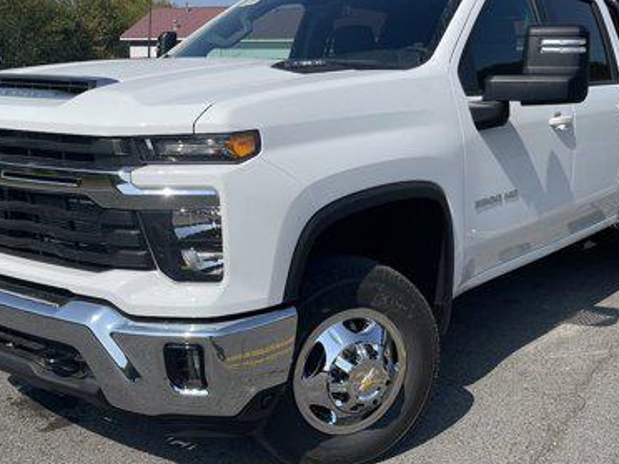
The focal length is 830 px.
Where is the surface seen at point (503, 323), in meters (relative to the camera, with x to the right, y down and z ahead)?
(1.20, 0.56, 5.11)

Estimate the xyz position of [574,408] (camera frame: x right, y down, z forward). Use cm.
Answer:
(124, 82, 388)

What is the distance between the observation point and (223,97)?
2.71m

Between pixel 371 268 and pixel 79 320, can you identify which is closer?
pixel 79 320

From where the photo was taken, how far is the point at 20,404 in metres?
3.93

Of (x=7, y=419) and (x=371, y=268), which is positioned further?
(x=7, y=419)

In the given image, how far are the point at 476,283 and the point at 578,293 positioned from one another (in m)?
2.11

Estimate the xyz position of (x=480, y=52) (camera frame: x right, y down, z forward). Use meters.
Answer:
(0.79, -0.84, 3.83)

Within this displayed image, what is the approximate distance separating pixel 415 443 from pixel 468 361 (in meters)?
1.04

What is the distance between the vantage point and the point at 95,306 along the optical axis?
8.91 ft

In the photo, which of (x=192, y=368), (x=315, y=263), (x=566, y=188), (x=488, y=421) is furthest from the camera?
(x=566, y=188)

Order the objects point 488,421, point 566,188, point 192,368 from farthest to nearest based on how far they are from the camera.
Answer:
1. point 566,188
2. point 488,421
3. point 192,368

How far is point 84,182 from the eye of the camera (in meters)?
2.67

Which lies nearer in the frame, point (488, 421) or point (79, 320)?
point (79, 320)

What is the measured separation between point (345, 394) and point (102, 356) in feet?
3.20

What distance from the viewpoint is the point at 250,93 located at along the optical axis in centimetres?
276

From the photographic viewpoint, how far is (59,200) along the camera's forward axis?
2792 millimetres

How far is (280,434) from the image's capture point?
314 centimetres

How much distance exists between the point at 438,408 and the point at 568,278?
2.67 m

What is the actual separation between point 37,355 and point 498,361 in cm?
254

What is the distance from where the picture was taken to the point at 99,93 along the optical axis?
9.17 ft

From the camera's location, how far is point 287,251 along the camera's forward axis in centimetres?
276

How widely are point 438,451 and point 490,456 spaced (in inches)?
8.3
